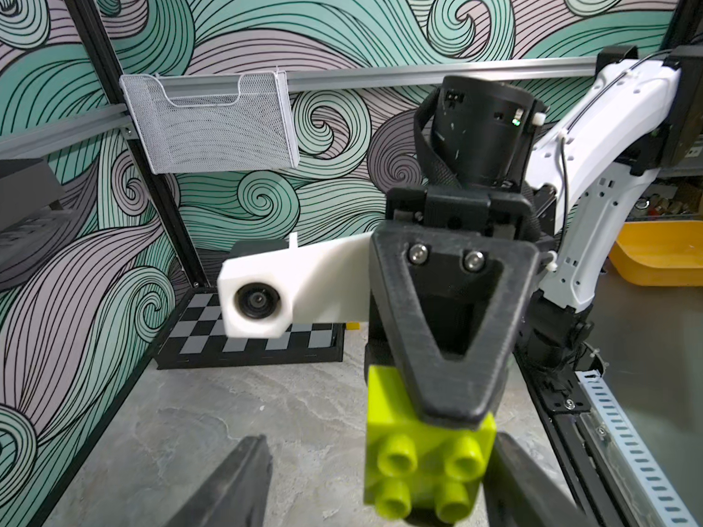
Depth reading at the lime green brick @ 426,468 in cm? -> 8.0 cm
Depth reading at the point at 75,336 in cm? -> 54.7 cm
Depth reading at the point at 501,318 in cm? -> 9.3 cm
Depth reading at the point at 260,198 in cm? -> 74.8 cm
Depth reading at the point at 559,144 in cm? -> 25.9 cm
